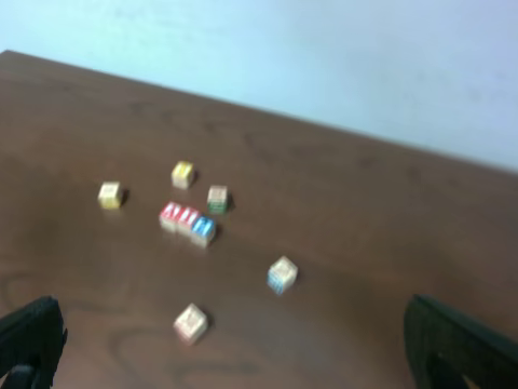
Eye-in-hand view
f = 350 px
For a two-finger grasp, how wide is the block at (282, 273)? 4.8 centimeters.
